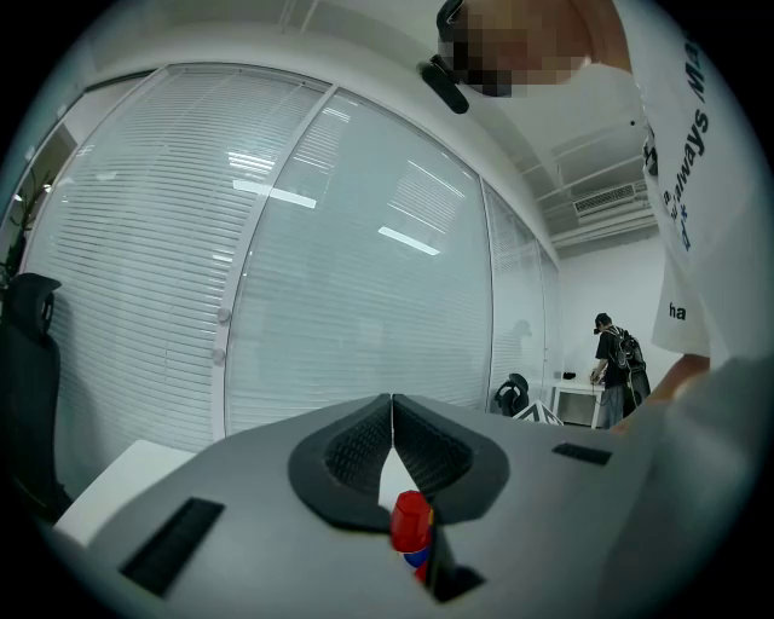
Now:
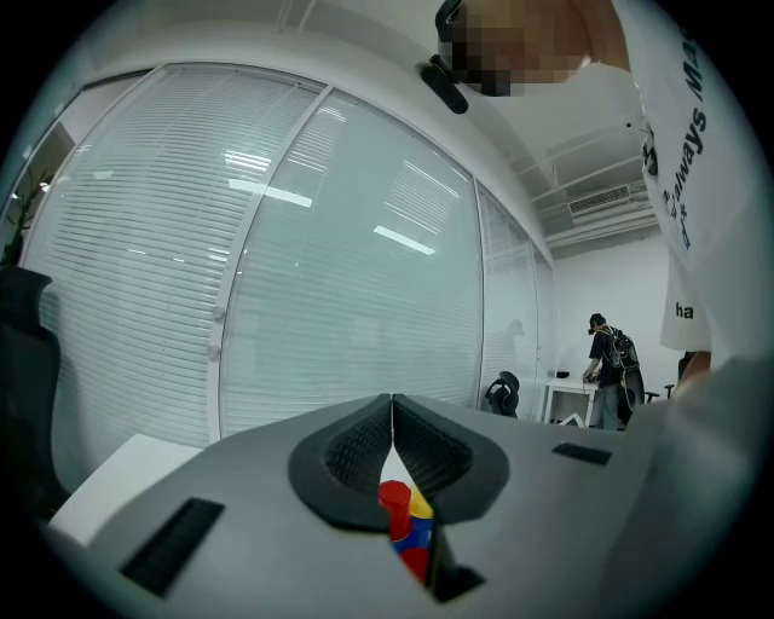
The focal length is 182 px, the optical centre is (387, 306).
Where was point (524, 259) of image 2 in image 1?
[530, 259]
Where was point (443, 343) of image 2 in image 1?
[451, 345]
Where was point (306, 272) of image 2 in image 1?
[312, 273]
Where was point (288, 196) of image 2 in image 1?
[292, 197]
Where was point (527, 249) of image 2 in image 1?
[533, 249]
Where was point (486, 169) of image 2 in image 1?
[491, 169]
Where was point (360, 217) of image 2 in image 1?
[366, 217]
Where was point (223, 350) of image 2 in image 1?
[228, 353]
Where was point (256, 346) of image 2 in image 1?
[262, 349]
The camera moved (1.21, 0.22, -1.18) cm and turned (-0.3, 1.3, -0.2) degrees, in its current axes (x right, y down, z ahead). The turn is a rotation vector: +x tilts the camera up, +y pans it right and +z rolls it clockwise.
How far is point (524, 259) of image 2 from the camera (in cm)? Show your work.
Same point in image 1: (530, 259)
Lens distortion: too large to triangulate
Estimated depth ~ 140.6 cm
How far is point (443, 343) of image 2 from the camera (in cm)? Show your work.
Same point in image 1: (451, 345)
Lens distortion: small
Corrected for the turn = (451, 345) rotated by (0.3, -1.3, 0.2) degrees = (446, 344)
Disparity in x = 446 - 443 = 3 px, too small to triangulate
Estimated depth ~ 74.6 cm
